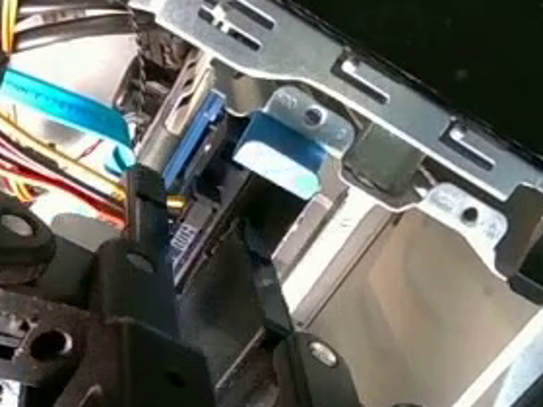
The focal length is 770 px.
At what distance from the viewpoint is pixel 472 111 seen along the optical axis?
13.3cm

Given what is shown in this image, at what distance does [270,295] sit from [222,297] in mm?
13

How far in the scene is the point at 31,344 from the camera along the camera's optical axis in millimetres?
107

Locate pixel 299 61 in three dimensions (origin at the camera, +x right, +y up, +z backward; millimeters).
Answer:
(4, 23, -134)

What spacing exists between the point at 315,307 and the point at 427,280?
8.9 cm

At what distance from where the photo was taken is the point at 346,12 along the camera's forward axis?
0.416ft

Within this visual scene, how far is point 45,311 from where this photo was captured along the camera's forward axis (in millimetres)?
106

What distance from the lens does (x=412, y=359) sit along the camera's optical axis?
23.1cm

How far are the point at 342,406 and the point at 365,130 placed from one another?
60 mm

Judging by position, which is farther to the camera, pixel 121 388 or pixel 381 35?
pixel 381 35

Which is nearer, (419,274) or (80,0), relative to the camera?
(80,0)

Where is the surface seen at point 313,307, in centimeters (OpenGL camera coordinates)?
(1.7, -4.5, -33.2)

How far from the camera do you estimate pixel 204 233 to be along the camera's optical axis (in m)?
0.157

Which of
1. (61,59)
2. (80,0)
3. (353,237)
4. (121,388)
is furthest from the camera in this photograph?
(353,237)

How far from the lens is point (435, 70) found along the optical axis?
13.1 cm

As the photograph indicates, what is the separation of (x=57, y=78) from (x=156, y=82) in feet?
0.162

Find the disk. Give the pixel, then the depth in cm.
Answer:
(192,150), 15.8 cm

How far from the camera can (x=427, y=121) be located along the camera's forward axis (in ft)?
0.455
